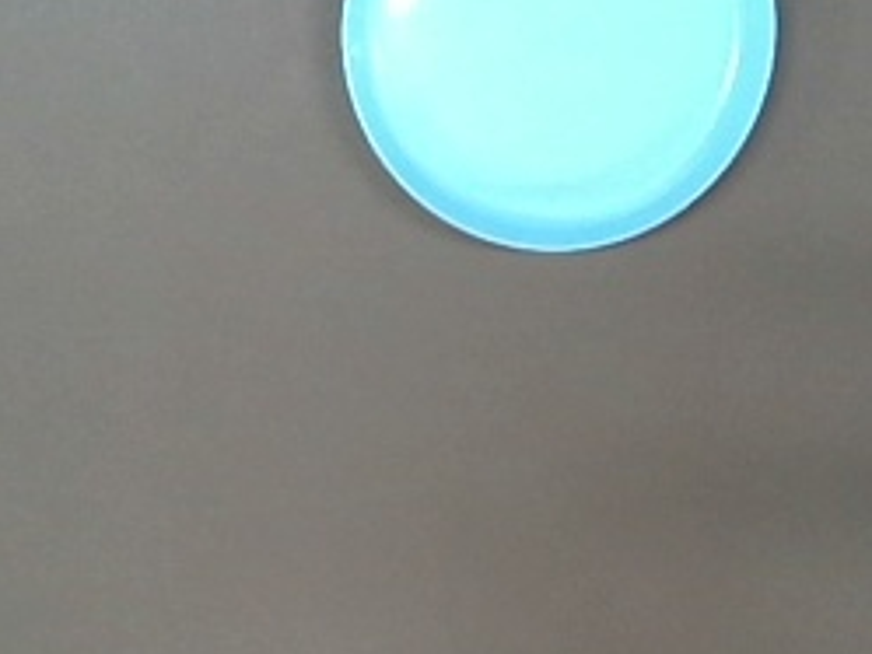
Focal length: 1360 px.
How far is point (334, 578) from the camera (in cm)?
66.1
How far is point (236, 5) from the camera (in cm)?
60.5
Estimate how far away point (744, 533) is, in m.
0.645
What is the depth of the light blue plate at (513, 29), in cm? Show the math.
Real size ≈ 18.5 cm
Edge pixels: (344, 29), (775, 29)
Apparent size = 775 − 344 = 431 px
Distance = focal length × real size ÷ apparent size = 1360 × 18.5 ÷ 431 = 58.4 cm
